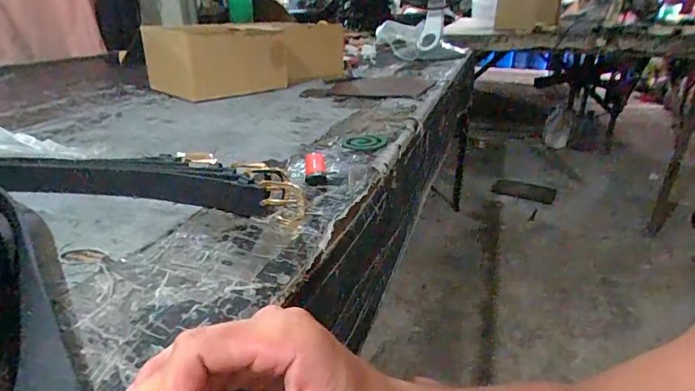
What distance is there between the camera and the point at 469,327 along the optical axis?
1322 mm

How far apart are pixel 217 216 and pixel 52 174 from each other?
0.654 ft

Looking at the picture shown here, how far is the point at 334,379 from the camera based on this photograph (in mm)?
191

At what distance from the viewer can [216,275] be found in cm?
31.0

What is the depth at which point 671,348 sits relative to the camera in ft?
0.969

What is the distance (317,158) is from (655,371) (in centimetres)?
37.7

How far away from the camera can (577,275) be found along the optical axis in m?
1.451

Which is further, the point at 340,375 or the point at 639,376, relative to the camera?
the point at 639,376

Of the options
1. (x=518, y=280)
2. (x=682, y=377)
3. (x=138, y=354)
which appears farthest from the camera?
(x=518, y=280)

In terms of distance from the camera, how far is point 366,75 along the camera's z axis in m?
1.112

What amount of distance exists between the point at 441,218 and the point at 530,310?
564 millimetres

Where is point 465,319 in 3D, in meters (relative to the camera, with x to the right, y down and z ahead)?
(0.383, 0.403, 1.348)

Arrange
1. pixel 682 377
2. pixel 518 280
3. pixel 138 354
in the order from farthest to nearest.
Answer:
1. pixel 518 280
2. pixel 682 377
3. pixel 138 354

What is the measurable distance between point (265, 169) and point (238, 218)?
0.056 m

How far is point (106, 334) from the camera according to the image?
25.5 centimetres

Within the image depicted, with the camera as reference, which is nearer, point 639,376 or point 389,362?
point 639,376

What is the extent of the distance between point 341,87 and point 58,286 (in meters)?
0.743

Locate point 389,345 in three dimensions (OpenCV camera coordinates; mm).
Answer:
(128, 455, 1259)

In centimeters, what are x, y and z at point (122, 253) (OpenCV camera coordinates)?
(-18.3, 4.7, 33.8)

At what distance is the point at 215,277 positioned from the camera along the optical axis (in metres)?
0.307

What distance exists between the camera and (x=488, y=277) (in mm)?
1494

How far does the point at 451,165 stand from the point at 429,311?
100.5 cm
